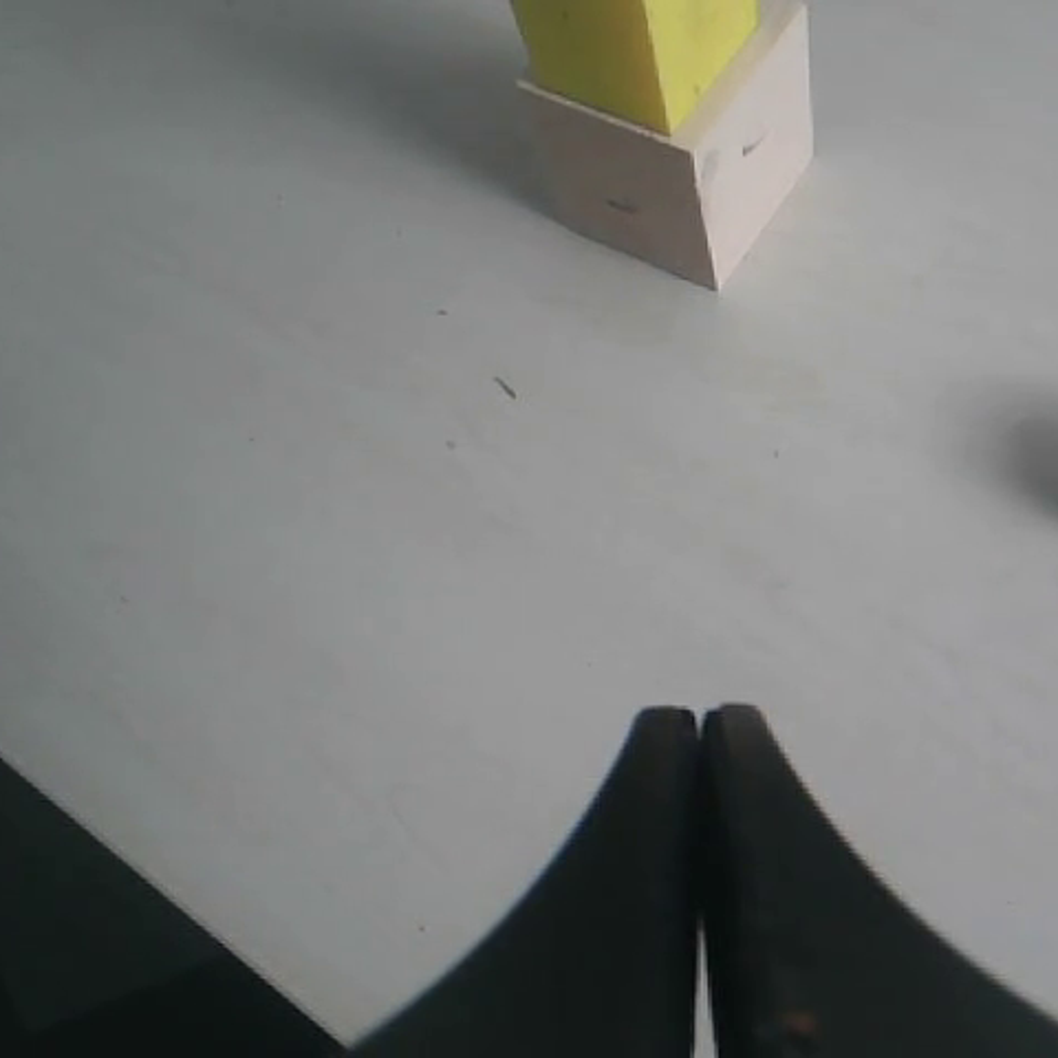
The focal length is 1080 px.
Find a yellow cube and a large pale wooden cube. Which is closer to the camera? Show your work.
Yellow cube: at (638, 60), depth ≈ 36.1 cm
Large pale wooden cube: at (682, 199), depth ≈ 40.8 cm
Compare the depths: 36.1 < 40.8
Closer to the camera: yellow cube
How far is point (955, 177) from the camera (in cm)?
45.8
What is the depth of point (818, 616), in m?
0.379
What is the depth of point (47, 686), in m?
0.413
